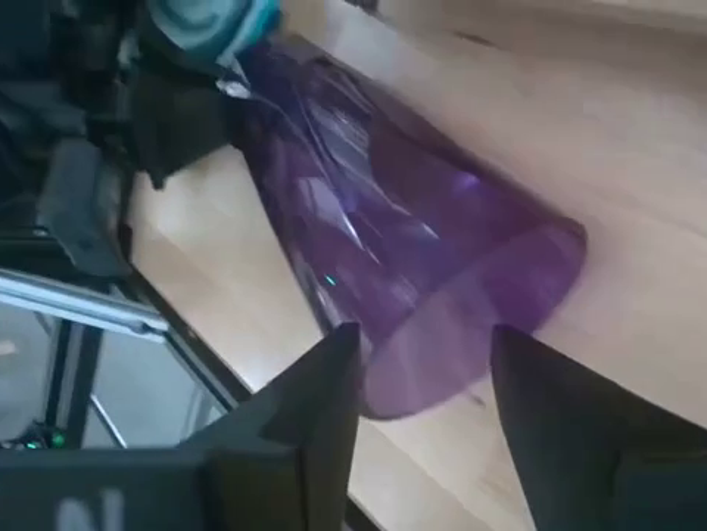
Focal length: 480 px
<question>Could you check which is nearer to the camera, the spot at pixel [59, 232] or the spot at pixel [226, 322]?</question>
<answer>The spot at pixel [59, 232].</answer>
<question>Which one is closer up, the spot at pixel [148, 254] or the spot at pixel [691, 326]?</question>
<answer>The spot at pixel [691, 326].</answer>
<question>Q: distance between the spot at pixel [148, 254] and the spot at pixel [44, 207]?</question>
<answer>198 mm.</answer>
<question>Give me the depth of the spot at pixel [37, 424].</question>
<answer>475 mm.</answer>
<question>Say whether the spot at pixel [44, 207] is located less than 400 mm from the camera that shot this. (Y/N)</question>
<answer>Y.</answer>
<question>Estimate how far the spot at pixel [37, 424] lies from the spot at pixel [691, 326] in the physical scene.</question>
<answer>541 mm.</answer>
